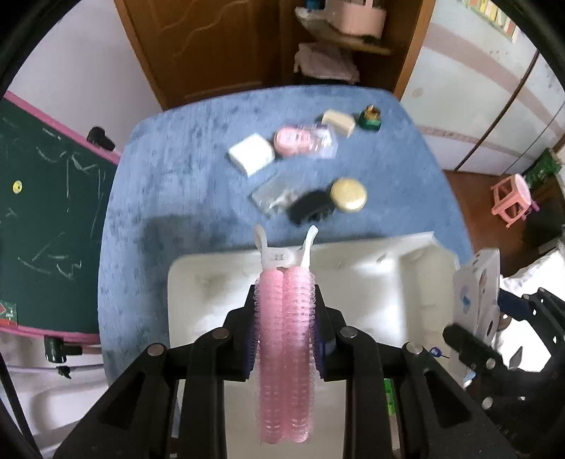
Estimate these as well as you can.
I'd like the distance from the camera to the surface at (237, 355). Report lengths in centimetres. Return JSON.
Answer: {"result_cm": 6.9}
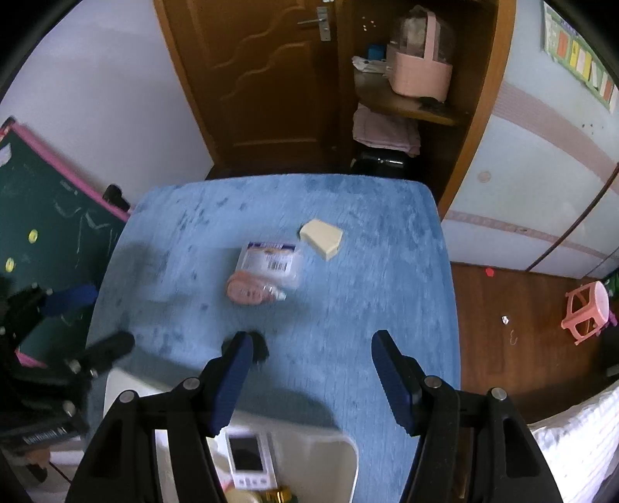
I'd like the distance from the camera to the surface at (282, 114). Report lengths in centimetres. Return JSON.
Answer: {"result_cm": 106.8}
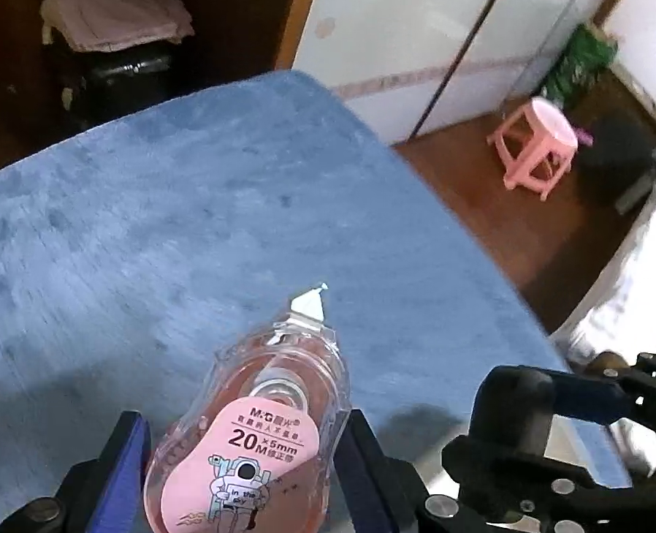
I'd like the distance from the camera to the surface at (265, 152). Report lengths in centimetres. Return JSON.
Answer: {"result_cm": 42.8}
